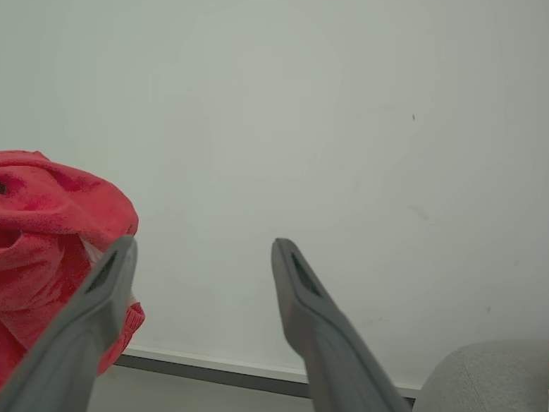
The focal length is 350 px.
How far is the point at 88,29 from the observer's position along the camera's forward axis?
0.637 meters

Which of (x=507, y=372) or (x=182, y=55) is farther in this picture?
(x=182, y=55)

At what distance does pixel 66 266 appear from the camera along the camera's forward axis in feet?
0.600

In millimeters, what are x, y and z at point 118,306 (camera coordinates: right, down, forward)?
(-40, 26, 82)

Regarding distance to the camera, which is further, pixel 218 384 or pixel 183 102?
pixel 218 384

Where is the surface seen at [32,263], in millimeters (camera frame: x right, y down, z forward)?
(-129, 30, 162)

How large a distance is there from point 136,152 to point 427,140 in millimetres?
538

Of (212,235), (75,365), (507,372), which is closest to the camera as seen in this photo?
(75,365)

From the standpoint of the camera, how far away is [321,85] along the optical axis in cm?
61.7

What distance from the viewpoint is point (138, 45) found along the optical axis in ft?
2.086

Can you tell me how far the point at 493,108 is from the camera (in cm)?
59.5

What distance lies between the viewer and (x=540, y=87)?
58.0cm

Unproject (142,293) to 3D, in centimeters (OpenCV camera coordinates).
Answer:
(-31.4, 20.9, 77.7)

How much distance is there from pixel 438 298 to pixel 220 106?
534 millimetres

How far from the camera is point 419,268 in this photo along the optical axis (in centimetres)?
67.5

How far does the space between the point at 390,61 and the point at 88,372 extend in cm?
63.1

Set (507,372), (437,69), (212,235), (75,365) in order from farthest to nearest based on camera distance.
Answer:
(212,235), (437,69), (507,372), (75,365)

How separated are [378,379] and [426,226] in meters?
0.635

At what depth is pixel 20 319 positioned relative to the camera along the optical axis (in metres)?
0.172

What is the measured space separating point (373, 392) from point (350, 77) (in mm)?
606

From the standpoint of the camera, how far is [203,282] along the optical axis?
0.746 meters

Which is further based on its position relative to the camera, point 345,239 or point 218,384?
point 218,384

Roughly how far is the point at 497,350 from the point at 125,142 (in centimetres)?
69.5
